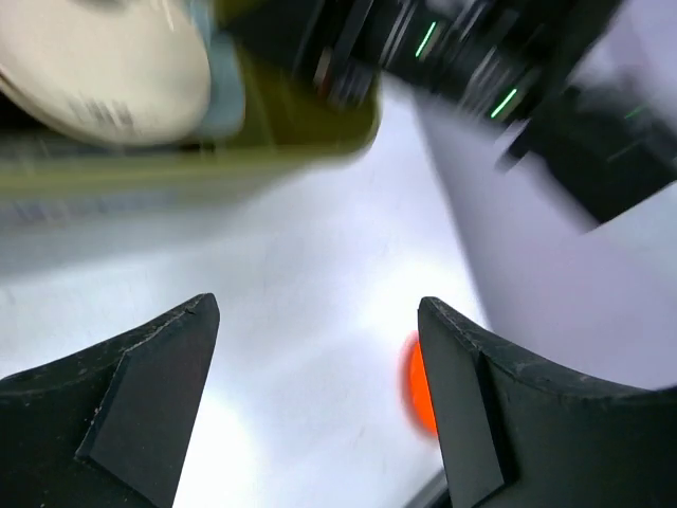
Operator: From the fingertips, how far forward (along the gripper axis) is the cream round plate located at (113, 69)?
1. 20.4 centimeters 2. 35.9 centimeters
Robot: 1. 20.4 centimeters
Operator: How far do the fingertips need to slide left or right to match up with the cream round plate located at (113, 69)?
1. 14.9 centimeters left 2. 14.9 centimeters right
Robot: 1. 14.9 centimeters left
